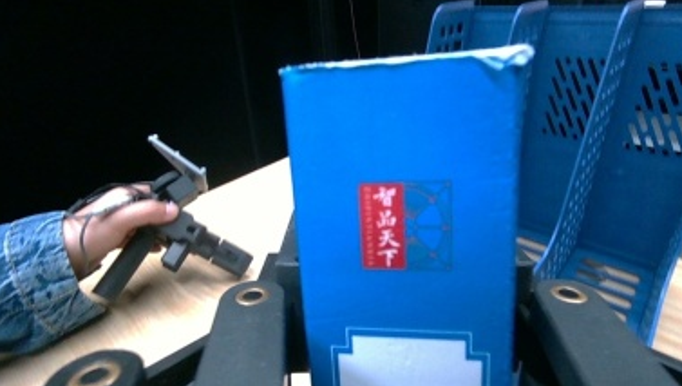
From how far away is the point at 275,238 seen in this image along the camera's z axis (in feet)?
1.75

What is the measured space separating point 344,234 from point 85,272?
1.352 ft

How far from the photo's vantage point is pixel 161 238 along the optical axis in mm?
422

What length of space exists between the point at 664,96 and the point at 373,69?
1.396ft

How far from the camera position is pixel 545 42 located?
1.363 ft

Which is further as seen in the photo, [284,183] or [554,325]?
[284,183]

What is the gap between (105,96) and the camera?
119.6cm

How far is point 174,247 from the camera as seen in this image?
1.350 feet

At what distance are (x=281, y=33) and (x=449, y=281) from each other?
165.9 cm

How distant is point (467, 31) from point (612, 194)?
0.800ft

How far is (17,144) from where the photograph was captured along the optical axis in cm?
106.8

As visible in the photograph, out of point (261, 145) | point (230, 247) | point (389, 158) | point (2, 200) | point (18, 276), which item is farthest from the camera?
point (261, 145)

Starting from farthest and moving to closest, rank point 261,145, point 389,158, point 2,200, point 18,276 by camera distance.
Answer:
1. point 261,145
2. point 2,200
3. point 18,276
4. point 389,158

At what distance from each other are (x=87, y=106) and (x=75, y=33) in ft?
0.64

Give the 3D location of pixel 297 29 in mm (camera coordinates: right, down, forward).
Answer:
(-177, -665, 1622)

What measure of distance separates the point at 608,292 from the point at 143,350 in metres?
0.47

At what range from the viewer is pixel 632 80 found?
371mm

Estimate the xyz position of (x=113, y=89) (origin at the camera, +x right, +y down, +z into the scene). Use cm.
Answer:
(-68.8, -31.1, 120.6)

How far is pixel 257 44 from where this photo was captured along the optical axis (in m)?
1.52

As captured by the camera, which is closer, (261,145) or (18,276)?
(18,276)

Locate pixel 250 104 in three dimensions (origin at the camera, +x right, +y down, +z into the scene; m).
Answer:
(-0.358, -0.351, 1.574)

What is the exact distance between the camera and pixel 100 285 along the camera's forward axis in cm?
40.0

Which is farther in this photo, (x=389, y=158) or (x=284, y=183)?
(x=284, y=183)
